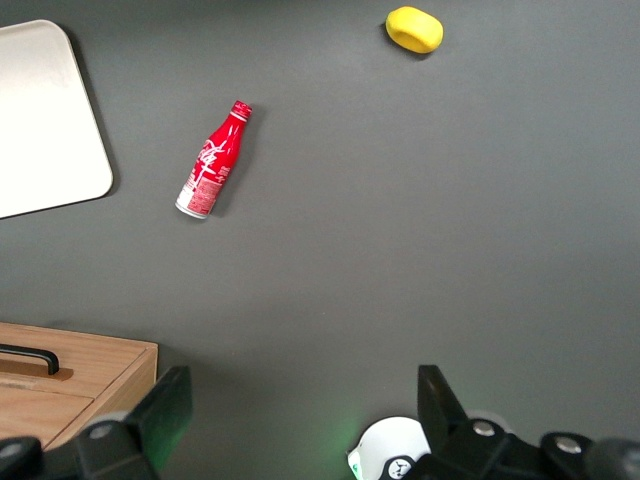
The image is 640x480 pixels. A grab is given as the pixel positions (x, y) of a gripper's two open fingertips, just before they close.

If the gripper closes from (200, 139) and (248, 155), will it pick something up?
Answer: Yes

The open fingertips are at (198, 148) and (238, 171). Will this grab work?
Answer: Yes

